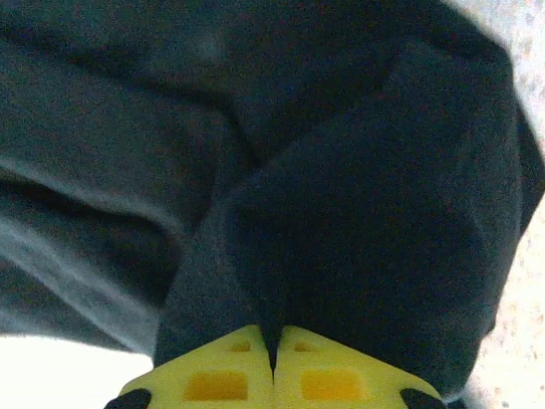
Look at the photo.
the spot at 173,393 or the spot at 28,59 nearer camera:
the spot at 173,393
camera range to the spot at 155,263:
7 in
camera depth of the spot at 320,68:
6 in
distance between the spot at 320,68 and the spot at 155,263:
5 in
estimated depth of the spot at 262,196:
6 in
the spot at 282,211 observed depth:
6 in
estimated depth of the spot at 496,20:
6 in
